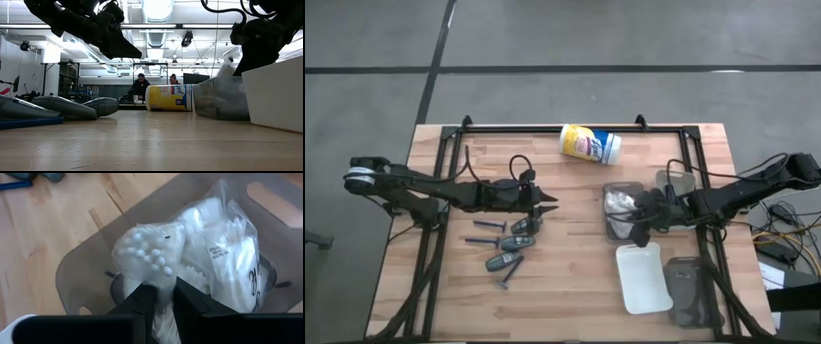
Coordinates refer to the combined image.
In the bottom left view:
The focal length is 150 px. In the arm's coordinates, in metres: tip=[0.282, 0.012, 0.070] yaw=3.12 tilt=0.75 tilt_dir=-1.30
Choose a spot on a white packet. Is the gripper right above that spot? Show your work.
White packet: at (149, 261)
Going straight down, the gripper lands at: (165, 284)
Gap right in the image ≈ -0.005 m
Gap up in the image ≈ 0.010 m
Image right, in the arm's axes = (cos(yaw), sin(yaw)) = (cos(3.12), sin(3.12)) = (-1.000, 0.022)
Image up, in the arm's axes = (-sin(yaw), cos(yaw)) = (-0.022, -1.000)
Move = gap right × image right + gap up × image up = -0.005 × (-1.000, 0.022) + 0.010 × (-0.022, -1.000) = (0.005, -0.010) m
New position = tip + move = (0.282, 0.012) + (0.005, -0.010) = (0.287, 0.002) m
Length of the move = √(0.005² + (-0.010)²) = 0.011 m
Lined up (within 0.02 m)? 0.011 < 0.02, so yes
